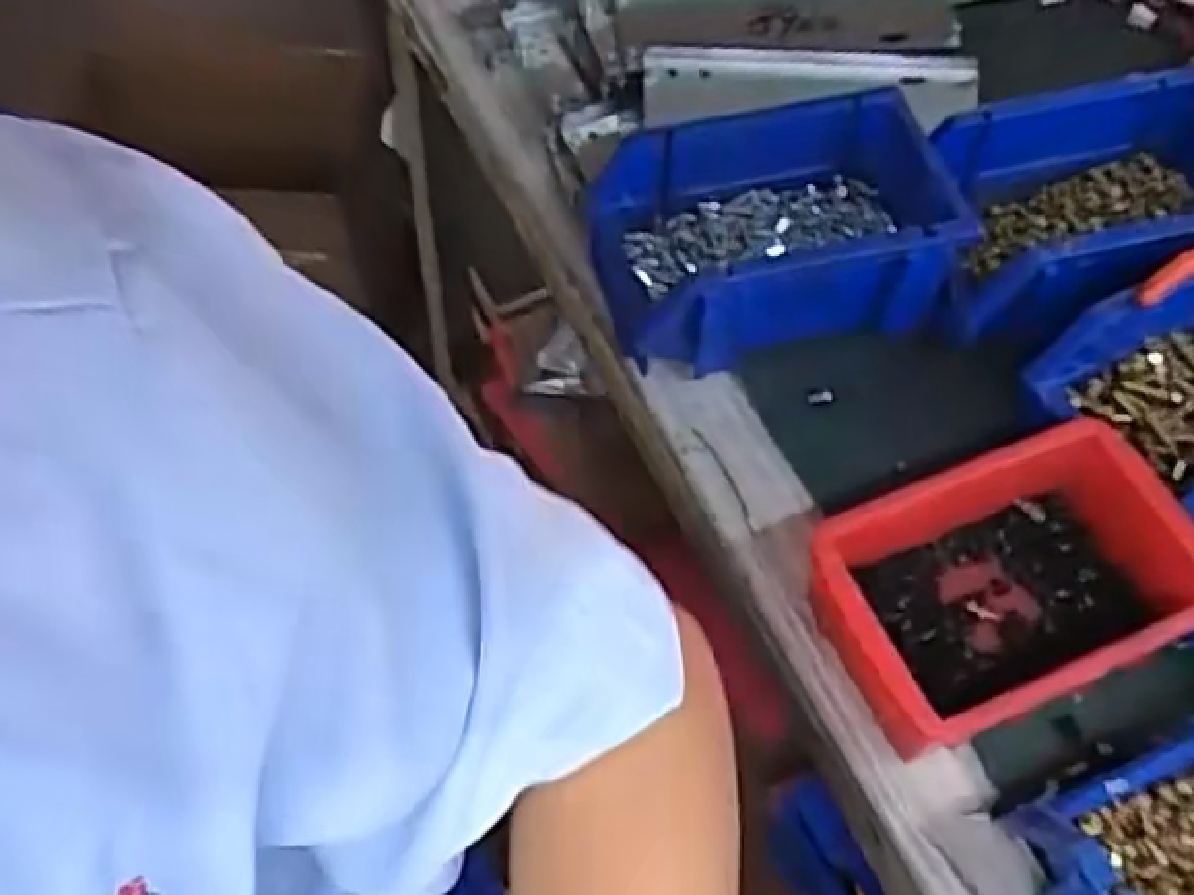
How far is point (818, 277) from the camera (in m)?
0.52
